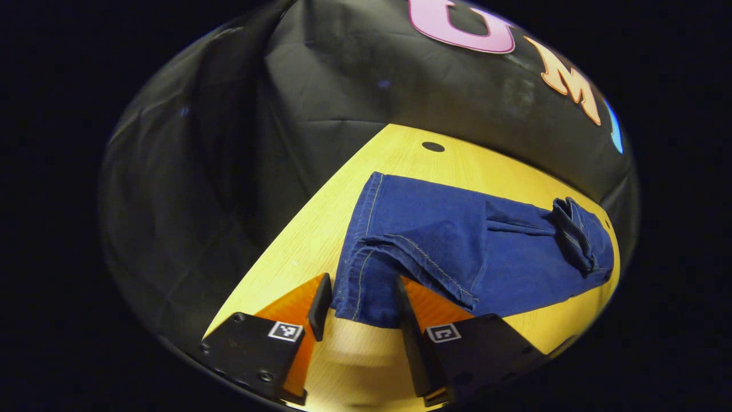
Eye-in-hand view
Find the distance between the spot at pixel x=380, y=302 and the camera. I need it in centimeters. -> 11.7 cm
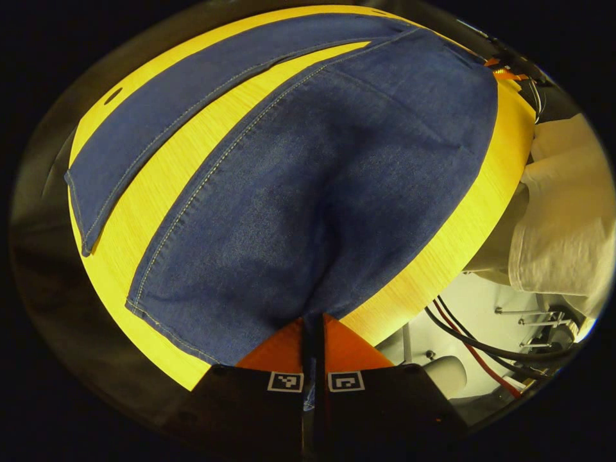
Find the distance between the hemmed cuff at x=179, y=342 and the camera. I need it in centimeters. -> 12.4 cm
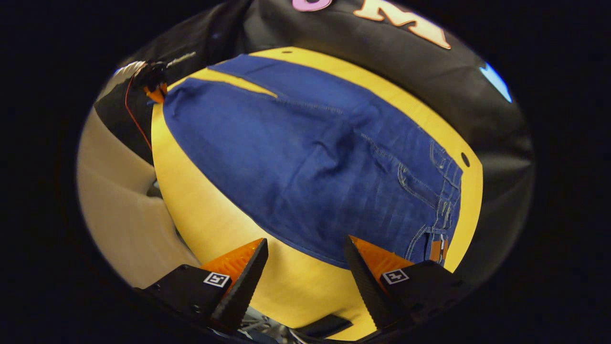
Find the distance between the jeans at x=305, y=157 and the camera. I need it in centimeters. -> 21.9 cm
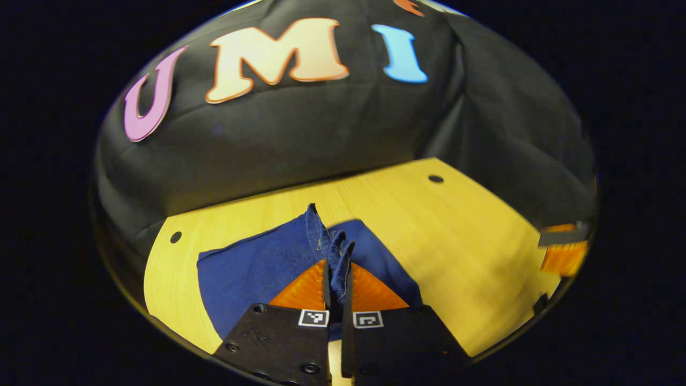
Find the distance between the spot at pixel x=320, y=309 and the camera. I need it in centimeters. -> 7.3 cm
